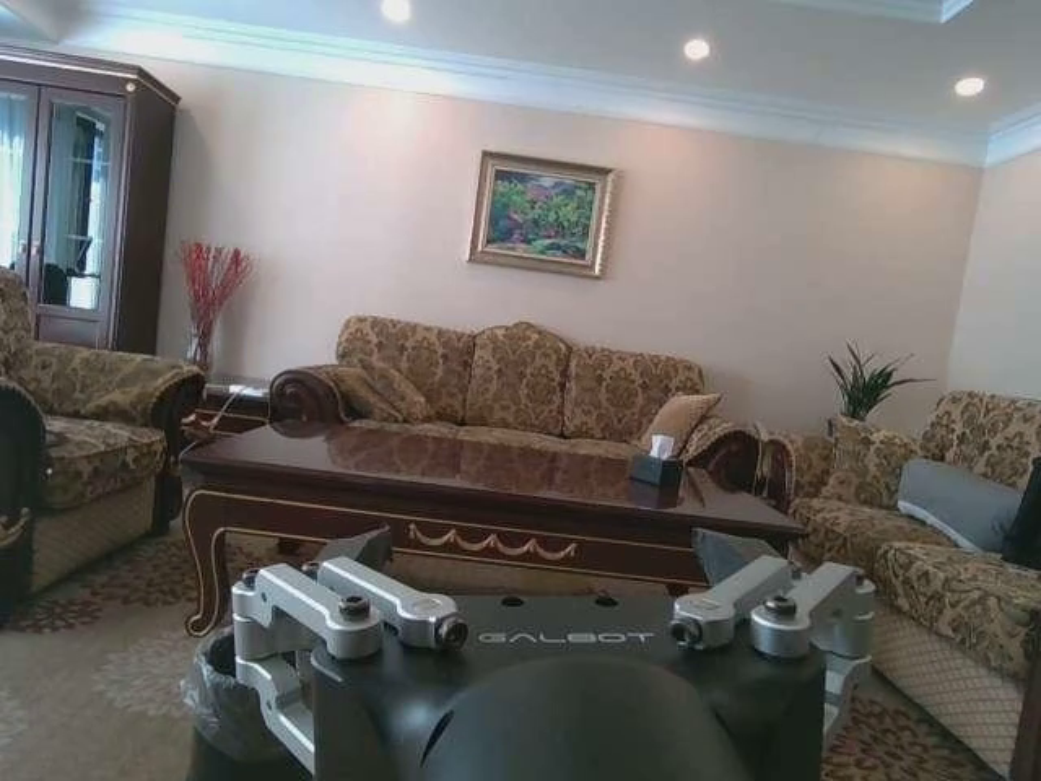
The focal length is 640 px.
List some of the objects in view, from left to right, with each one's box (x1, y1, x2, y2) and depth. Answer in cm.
dark wooden cabinet: [0, 47, 179, 353], 328.0 cm
patterned carpet: [0, 532, 995, 781], 148.9 cm
brown floral sofa: [0, 268, 205, 623], 191.1 cm
vase with red branches: [181, 241, 254, 373], 357.7 cm
wooden side table: [182, 374, 270, 444], 292.9 cm
trash bin with plastic bag: [182, 628, 311, 781], 108.9 cm
brown floral sofa: [270, 316, 758, 478], 345.0 cm
floral throw pillow: [358, 356, 433, 423], 302.6 cm
framed painting: [468, 151, 616, 278], 368.3 cm
black tissue box: [629, 454, 683, 490], 202.1 cm
floral throw pillow: [634, 394, 721, 456], 311.2 cm
brown floral sofa: [782, 392, 1041, 778], 156.5 cm
floral throw pillow: [821, 418, 921, 509], 244.7 cm
green potted plant: [828, 343, 927, 420], 351.7 cm
gray cushion: [898, 459, 1021, 552], 197.9 cm

